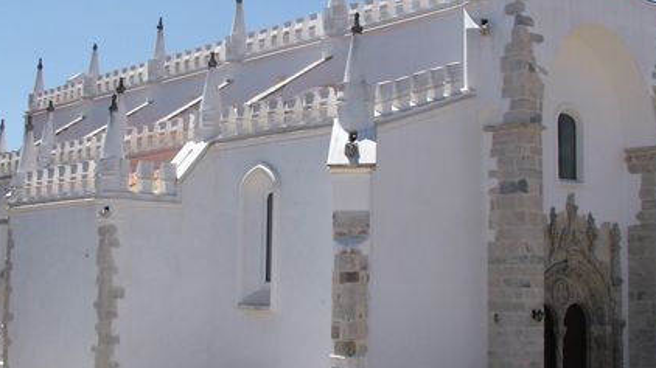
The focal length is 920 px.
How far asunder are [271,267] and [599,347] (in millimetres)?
8034

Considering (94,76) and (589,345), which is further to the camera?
(94,76)

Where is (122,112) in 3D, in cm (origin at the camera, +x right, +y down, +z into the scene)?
(-444, -154, 1967)

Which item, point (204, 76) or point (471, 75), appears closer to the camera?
point (471, 75)

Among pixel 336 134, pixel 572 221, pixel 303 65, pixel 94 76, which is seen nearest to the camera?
pixel 336 134

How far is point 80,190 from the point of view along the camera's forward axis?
65.7 ft

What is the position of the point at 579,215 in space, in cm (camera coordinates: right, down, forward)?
(557, 69, 2087)

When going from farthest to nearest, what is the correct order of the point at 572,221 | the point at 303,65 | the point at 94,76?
the point at 94,76 > the point at 303,65 > the point at 572,221

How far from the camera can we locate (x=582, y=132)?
70.3ft

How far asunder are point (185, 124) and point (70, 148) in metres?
5.00

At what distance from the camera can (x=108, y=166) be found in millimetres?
19076

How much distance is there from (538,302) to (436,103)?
4.43 metres

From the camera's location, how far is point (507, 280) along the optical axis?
61.0ft

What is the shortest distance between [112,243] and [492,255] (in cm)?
774

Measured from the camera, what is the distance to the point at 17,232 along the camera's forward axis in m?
22.1

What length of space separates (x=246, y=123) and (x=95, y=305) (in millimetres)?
5018

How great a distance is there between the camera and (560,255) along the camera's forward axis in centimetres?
2027

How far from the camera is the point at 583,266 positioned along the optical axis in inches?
822

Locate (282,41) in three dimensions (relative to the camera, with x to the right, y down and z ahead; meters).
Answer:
(-1.27, -3.95, 25.46)

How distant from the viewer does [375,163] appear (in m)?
16.3

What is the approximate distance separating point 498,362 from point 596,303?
4055 mm

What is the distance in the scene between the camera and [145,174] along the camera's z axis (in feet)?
63.6
